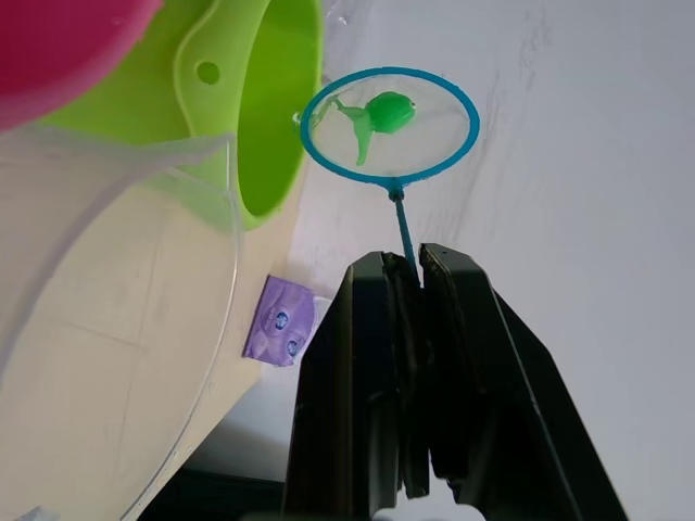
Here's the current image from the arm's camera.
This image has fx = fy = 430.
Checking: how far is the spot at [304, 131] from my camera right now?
Approx. 186 millimetres.
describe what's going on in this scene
a black gripper holds a small blue net by its handle, with a green toy sea creature at the net's hoop, over a pale surface. on the left there are a pink container, a lime green one and a big clear one, and a small purple packet lies nearby.
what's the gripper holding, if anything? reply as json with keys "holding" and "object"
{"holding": true, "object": "small blue net"}
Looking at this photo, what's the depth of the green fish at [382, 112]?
Approx. 182 millimetres.
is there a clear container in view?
yes, on the left
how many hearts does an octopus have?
three hearts
